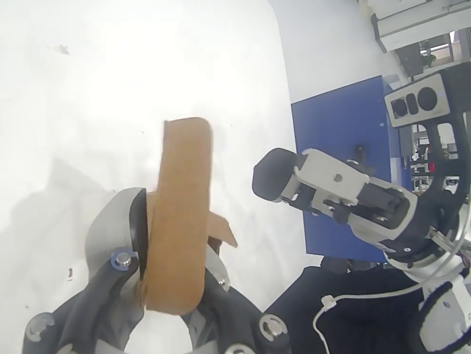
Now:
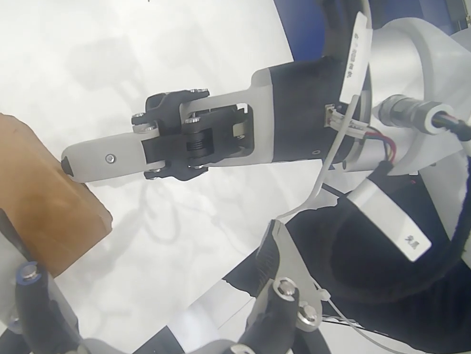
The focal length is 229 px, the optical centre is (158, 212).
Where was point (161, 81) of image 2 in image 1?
[229, 182]
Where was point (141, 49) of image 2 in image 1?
[222, 158]
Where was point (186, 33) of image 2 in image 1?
[246, 150]
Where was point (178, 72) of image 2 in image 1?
[239, 177]
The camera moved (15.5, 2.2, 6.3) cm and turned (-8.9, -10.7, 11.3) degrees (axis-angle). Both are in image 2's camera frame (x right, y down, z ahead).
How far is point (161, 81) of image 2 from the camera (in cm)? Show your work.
Same point in image 1: (229, 182)
Lens distortion: small
With the camera's turn undone = (229, 182) rotated by (8.9, 10.7, -11.3) degrees = (271, 121)
Disparity in x = 271 - 161 = 110 px
Pixels from centre = 271 - 158 = 113 px
Depth = (focal length * move right - pixels from centre * move ahead) / disparity = (229 * 15.5 - 113 * 6.3) / 110 = (3549.5 - 711.9) / 110 = 2837.6 / 110 = 25.8 cm
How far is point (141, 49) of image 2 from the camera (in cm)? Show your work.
Same point in image 1: (222, 158)
Lens distortion: small
With the camera's turn undone = (222, 158) rotated by (8.9, 10.7, -11.3) degrees = (259, 95)
Disparity in x = 259 - 141 = 118 px
Pixels from centre = 259 - 158 = 101 px
Depth = (focal length * move right - pixels from centre * move ahead) / disparity = (229 * 15.5 - 101 * 6.3) / 118 = (3549.5 - 636.3) / 118 = 2913.2 / 118 = 24.7 cm
